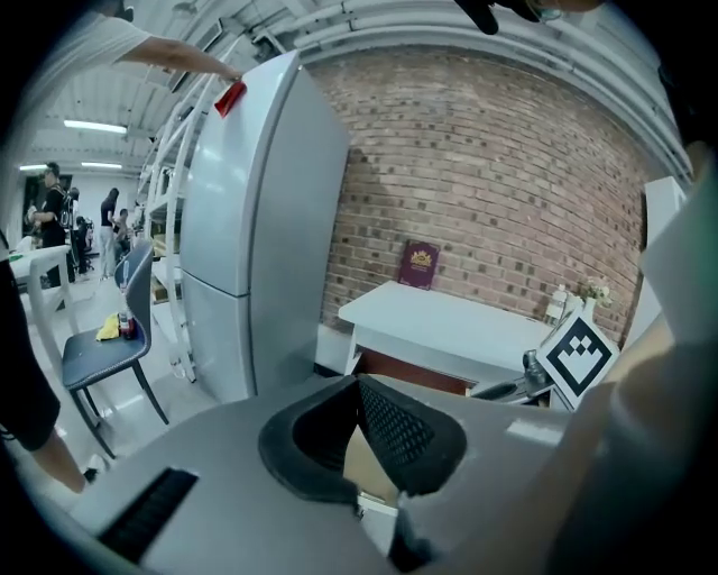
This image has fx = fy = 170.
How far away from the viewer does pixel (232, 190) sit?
From the viewpoint of this photo, pixel (232, 190) is 15.1 inches away.
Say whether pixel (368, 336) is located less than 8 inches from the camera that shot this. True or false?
False.
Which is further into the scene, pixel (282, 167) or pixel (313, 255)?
Depth comparison of pixel (282, 167) and pixel (313, 255): the farther is pixel (313, 255).
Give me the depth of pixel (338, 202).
Relative to the camera, pixel (338, 202) sits at a depth of 36.2 inches.
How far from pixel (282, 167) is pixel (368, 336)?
Measured point to point, pixel (368, 336) and pixel (282, 167) are 22.5 inches apart.
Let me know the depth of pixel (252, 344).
The camera is separated from pixel (252, 344) by 20.9 inches.
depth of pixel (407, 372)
Along the camera's viewing axis, pixel (407, 372) is 15.8 inches out.
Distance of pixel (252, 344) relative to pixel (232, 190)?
The real-world distance between pixel (232, 190) and pixel (252, 344) is approximately 19.8 inches.
